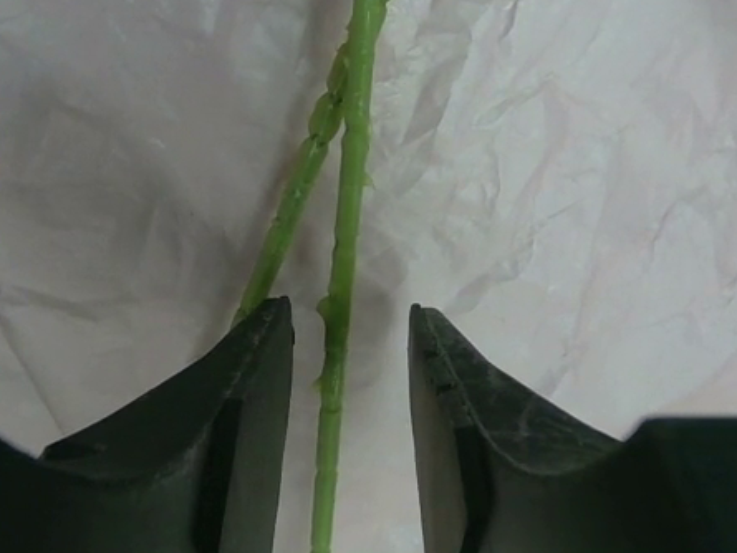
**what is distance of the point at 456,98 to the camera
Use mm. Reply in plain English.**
From where the picture was taken, the point at 456,98 is about 148 mm away.

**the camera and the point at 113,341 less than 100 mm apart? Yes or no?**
no

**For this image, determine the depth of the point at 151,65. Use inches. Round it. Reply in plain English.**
The point at 151,65 lies at roughly 5 in from the camera.

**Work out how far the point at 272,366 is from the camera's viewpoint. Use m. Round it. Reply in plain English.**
Relative to the camera, the point at 272,366 sits at a depth of 0.11 m.

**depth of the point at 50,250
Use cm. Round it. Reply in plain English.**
The point at 50,250 lies at roughly 14 cm from the camera.

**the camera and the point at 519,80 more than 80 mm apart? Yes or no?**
yes

